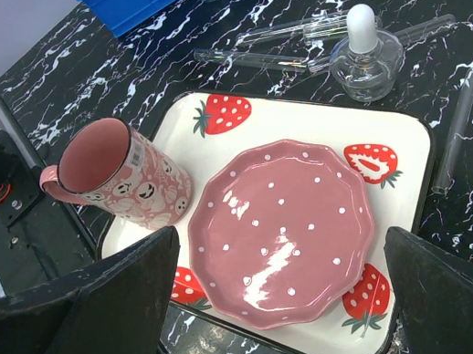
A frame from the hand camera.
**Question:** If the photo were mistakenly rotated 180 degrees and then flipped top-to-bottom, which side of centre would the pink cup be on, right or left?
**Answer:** right

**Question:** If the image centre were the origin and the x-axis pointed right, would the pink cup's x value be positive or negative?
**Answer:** negative

